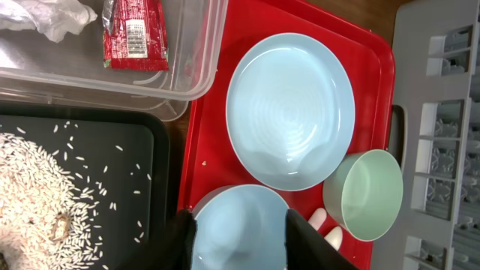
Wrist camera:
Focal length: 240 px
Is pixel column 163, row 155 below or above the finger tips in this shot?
above
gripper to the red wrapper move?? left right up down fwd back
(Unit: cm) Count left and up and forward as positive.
(9, 5, 16)
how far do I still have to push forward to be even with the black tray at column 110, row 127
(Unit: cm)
13
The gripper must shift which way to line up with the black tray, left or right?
left
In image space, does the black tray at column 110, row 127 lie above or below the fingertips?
above
